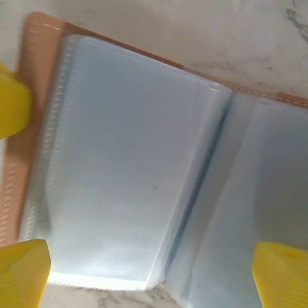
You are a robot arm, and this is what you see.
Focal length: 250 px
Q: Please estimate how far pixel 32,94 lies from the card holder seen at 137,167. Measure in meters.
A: approx. 0.044 m
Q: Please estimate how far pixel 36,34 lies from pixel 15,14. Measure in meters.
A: approx. 0.084 m
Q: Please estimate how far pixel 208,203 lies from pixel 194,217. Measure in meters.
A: approx. 0.010 m
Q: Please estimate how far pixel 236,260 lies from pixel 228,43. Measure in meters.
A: approx. 0.090 m
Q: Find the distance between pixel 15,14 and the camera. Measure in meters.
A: approx. 0.139 m
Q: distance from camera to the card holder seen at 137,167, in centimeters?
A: approx. 9.5 cm
